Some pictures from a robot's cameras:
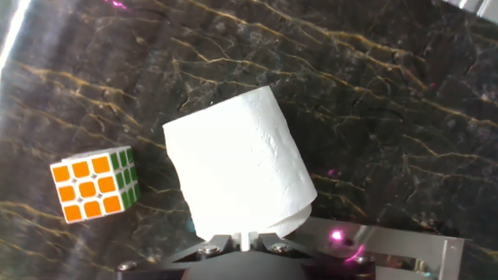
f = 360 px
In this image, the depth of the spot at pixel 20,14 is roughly 35.9 cm.
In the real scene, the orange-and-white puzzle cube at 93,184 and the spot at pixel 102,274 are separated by 12.8 cm, point to point.
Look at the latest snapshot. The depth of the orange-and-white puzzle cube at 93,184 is 32.9 cm.
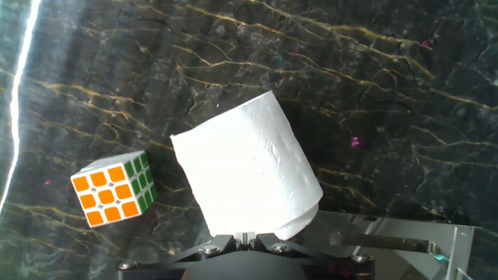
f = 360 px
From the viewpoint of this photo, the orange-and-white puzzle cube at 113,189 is 35.0 cm away.
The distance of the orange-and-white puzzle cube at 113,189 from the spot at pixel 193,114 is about 10.8 cm.
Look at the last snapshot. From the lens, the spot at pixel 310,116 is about 37.7 cm away.
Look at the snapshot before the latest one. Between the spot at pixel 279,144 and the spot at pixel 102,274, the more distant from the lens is the spot at pixel 102,274.
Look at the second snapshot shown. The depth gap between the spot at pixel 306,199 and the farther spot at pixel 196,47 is 5.6 cm.
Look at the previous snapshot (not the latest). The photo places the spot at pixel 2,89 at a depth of 36.9 cm.
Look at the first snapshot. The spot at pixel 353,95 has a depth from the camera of 37.1 cm.
